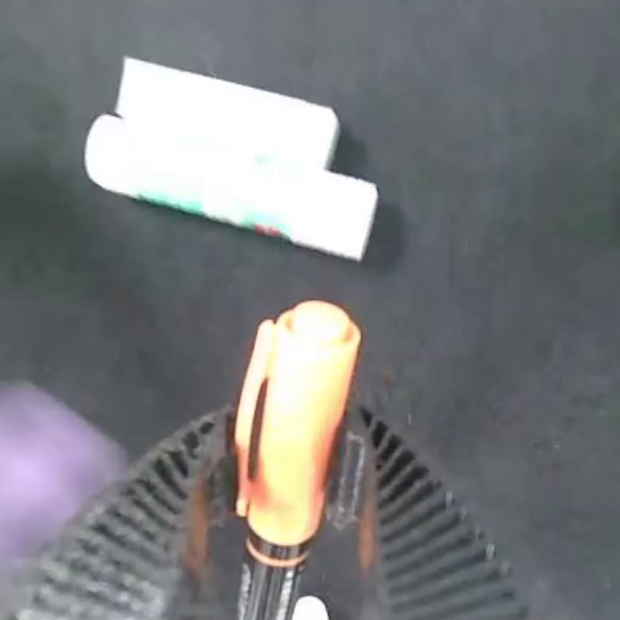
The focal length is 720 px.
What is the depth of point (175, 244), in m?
0.226
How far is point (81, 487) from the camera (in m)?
0.239
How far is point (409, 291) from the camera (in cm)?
21.5
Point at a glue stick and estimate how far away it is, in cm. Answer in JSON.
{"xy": [228, 202], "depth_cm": 21.8}
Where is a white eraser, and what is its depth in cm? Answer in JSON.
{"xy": [228, 112], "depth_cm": 22.0}
